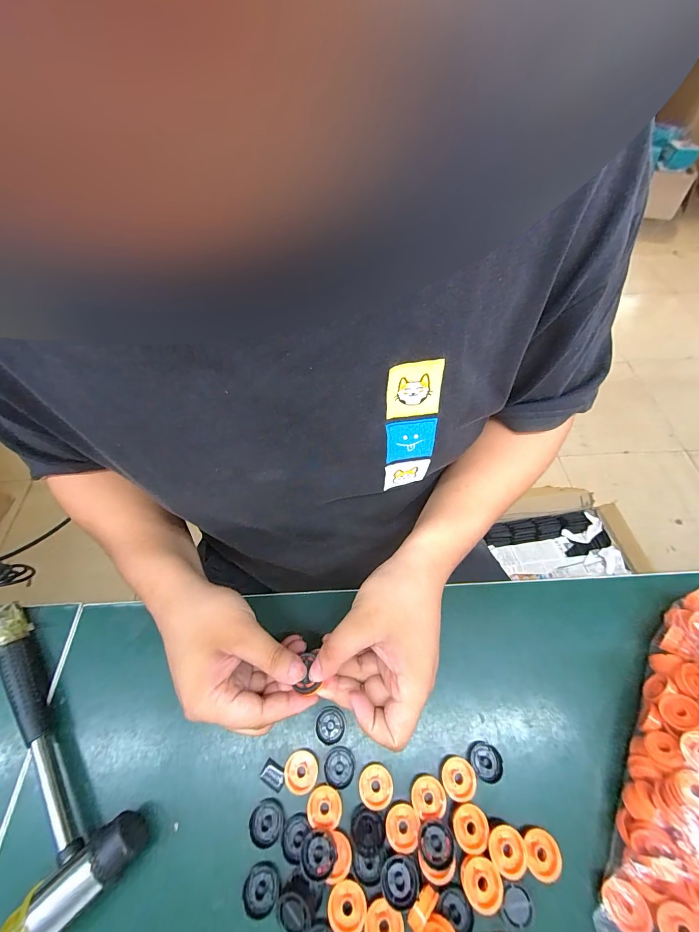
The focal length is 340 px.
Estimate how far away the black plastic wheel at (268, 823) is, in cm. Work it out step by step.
Endpoints: (271, 798), (260, 848)
Real span ≈ 3.9 cm
Span in the image = √((271 - 260)² + (848 - 798)²) = 51 px
Distance from the camera = focal length × real span / span in the image = 340 × 3.9 / 51 = 26.0 cm
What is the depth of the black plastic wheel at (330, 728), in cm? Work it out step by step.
Endpoints: (330, 706), (330, 746)
Real span ≈ 3.4 cm
Span in the image = 746 - 706 = 40 px
Distance from the camera = focal length × real span / span in the image = 340 × 3.4 / 40 = 28.9 cm
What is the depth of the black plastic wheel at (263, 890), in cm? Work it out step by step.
Endpoints: (267, 861), (255, 920)
Real span ≈ 4.2 cm
Span in the image = √((267 - 255)² + (920 - 861)²) = 60 px
Distance from the camera = focal length × real span / span in the image = 340 × 4.2 / 60 = 23.8 cm
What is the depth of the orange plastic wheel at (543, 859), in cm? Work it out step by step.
Endpoints: (539, 827), (547, 884)
Real span ≈ 4.1 cm
Span in the image = √((547 - 539)² + (884 - 827)²) = 58 px
Distance from the camera = focal length × real span / span in the image = 340 × 4.1 / 58 = 24.0 cm
